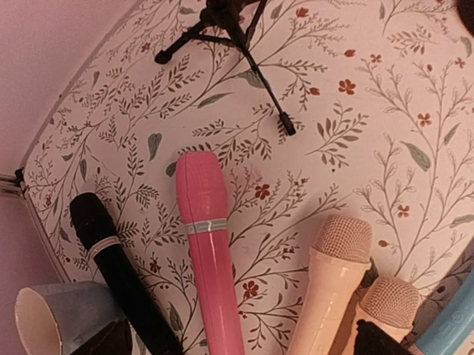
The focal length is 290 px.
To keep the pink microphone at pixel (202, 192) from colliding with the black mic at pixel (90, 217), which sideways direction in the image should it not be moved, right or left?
left
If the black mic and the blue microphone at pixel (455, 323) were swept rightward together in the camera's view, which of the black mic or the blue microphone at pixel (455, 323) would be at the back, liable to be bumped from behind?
the black mic
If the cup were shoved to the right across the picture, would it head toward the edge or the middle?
the middle
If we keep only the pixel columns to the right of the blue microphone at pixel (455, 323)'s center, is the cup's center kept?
no
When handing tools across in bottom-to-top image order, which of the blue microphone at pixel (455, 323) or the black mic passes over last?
the black mic
